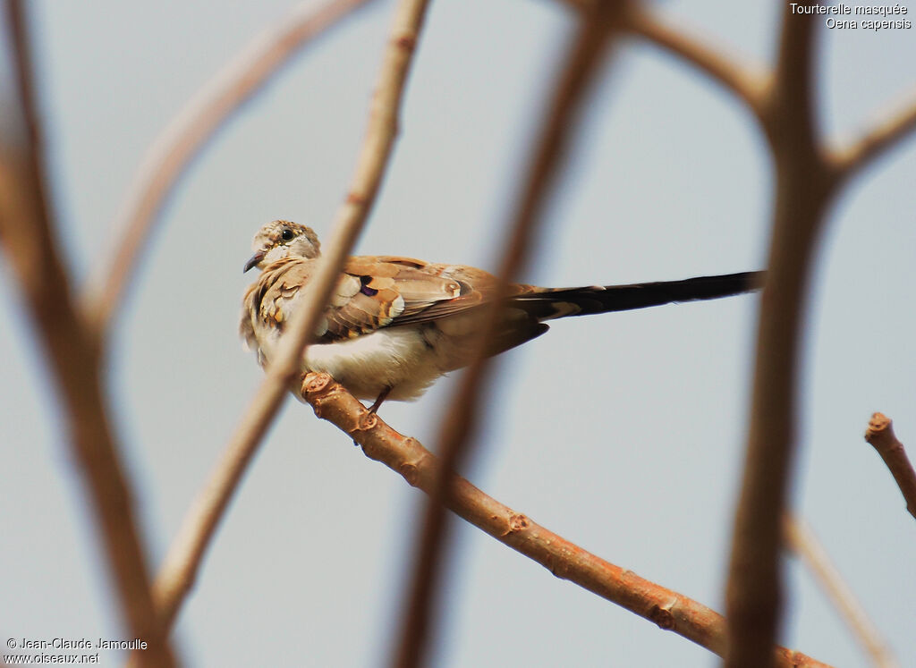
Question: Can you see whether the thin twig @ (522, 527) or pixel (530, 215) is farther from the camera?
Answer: thin twig @ (522, 527)

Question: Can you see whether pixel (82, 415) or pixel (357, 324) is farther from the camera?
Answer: pixel (357, 324)

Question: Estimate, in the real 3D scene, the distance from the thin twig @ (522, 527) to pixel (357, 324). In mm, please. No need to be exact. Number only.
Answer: 230

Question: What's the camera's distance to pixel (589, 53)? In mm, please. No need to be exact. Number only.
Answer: 330

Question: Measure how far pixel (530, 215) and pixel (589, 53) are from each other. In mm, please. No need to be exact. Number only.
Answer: 39

